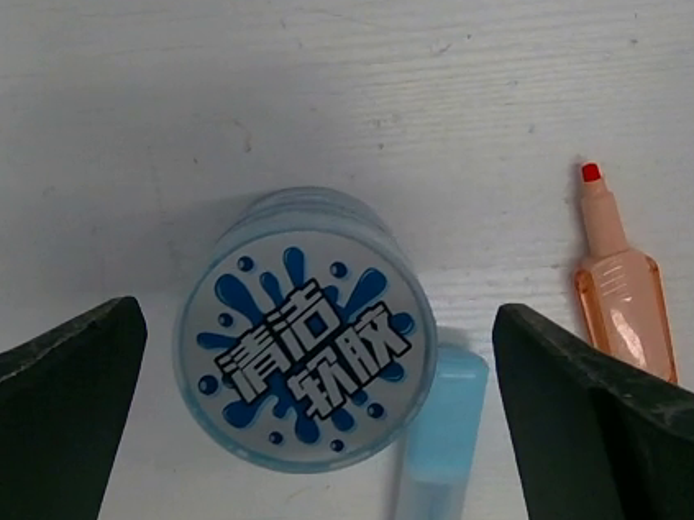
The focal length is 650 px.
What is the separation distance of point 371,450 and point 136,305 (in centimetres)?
6.7

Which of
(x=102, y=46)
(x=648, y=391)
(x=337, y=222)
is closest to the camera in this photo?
(x=648, y=391)

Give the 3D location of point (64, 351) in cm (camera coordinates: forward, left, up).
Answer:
(11.0, 4.9, -1.6)

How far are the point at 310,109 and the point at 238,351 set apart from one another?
92mm

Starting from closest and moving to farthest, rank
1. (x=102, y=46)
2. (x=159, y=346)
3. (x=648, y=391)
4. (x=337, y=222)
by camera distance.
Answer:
(x=648, y=391) → (x=337, y=222) → (x=102, y=46) → (x=159, y=346)

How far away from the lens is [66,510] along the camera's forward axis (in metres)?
0.11

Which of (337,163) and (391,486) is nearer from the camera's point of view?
(337,163)

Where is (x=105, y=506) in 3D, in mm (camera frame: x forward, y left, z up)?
(238, 89, -91)

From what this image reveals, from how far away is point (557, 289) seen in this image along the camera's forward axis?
0.23 metres

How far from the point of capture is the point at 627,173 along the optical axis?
219 millimetres

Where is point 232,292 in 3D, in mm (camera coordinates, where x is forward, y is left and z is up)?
(150, 27, -8)

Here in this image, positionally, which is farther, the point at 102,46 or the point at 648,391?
the point at 102,46

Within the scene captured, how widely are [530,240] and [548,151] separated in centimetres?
3.1

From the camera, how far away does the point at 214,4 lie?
0.20 meters

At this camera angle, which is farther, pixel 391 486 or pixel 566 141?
pixel 391 486

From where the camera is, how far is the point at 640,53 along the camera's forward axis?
0.21m

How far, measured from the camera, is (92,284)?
0.720ft

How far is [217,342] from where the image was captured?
0.15 meters

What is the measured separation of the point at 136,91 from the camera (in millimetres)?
206

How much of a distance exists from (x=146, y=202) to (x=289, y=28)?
2.91 inches

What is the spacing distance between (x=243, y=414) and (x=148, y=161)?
9.7cm

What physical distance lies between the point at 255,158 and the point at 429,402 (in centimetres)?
10.0

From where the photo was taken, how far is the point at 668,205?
222 mm
